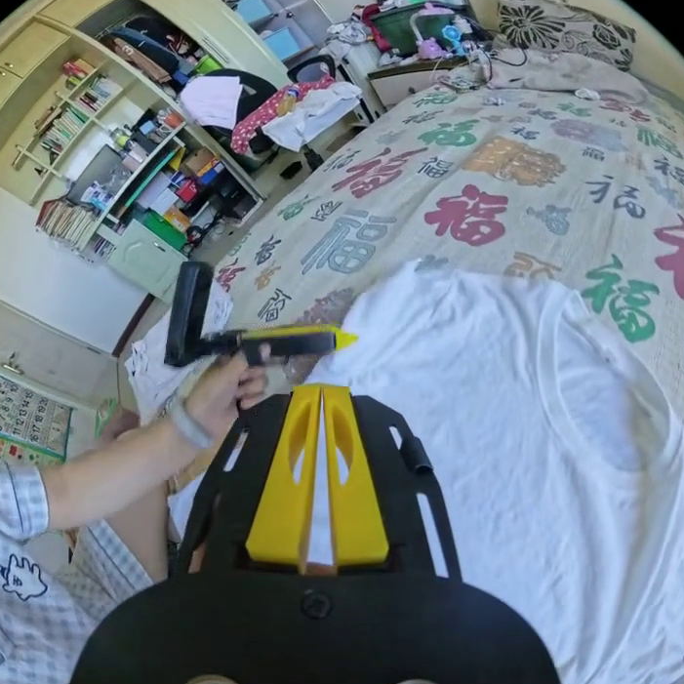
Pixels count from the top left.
Query: How far does the point at x=112, y=600 lie from the point of view of this shot (mm)? A rough figure will do.
Result: around 215 mm
Query: Check whether the distance from the camera to the point at x=430, y=330 is below 150 mm.
Result: no
Query: How far from the camera would you say the point at x=97, y=373 is (mm)? A rough figure will do.
Result: around 1960 mm
Query: So how far away from us is the point at x=365, y=250 in this picture (mm)? A rough figure will do.
Result: around 446 mm
Query: what is distance of the point at x=145, y=237 to the camera
(in mm) A rough figure will do.
Result: around 1664 mm
Query: Work out how far the point at x=531, y=375 is from the camera's viewpoint. (in mm) A rough figure will do.
Result: around 234 mm
